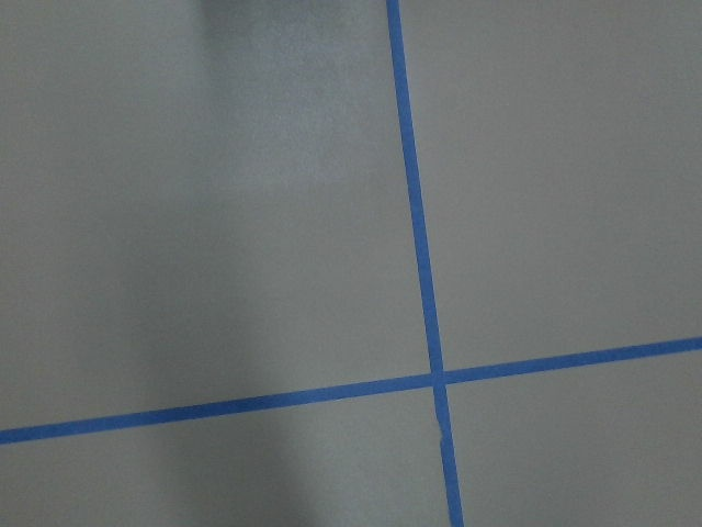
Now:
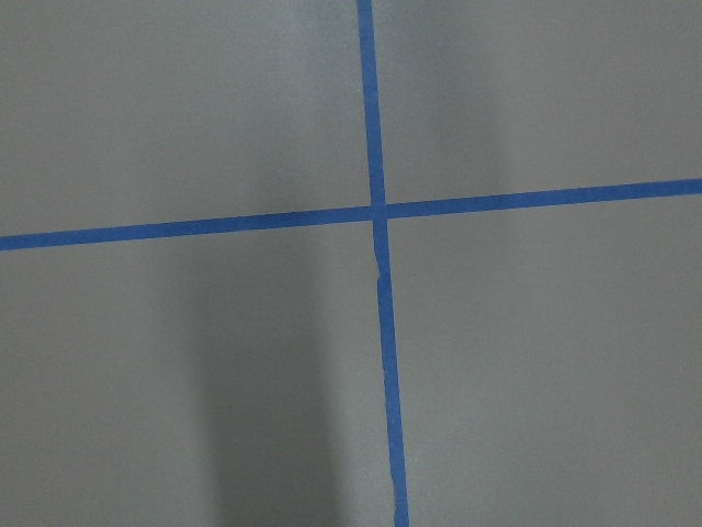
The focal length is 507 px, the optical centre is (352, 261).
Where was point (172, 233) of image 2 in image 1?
[245, 409]
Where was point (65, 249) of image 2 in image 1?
[138, 431]
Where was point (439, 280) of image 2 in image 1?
[494, 437]
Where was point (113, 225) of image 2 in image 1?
[187, 404]
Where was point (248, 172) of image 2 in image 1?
[316, 348]
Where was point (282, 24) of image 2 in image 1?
[341, 211]
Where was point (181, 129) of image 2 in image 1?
[251, 309]
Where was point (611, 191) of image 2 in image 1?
[633, 349]
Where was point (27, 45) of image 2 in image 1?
[94, 232]
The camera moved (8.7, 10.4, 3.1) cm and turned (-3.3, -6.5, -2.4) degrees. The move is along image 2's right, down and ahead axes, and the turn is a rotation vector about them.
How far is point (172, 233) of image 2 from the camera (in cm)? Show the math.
Same point in image 1: (245, 409)
Lens distortion: small
With the camera's turn undone = (245, 409) rotated by (3.3, 6.5, 2.4) degrees = (300, 372)
Shift in y = 372 - 233 = 139 px
Pixels from centre = 372 - 261 = 111 px
Depth = (focal length * move down - pixels from centre * move ahead) / shift = (507 * 10.4 - 111 * 3.1) / 139 = (5272.8 - 344.1) / 139 = 4928.7 / 139 = 35.5 cm
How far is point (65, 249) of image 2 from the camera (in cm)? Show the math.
Same point in image 1: (138, 431)
Lens distortion: small
With the camera's turn undone = (138, 431) rotated by (3.3, 6.5, 2.4) degrees = (200, 386)
Shift in y = 386 - 249 = 137 px
Pixels from centre = 386 - 261 = 125 px
Depth = (focal length * move down - pixels from centre * move ahead) / shift = (507 * 10.4 - 125 * 3.1) / 137 = (5272.8 - 387.5) / 137 = 4885.3 / 137 = 35.7 cm
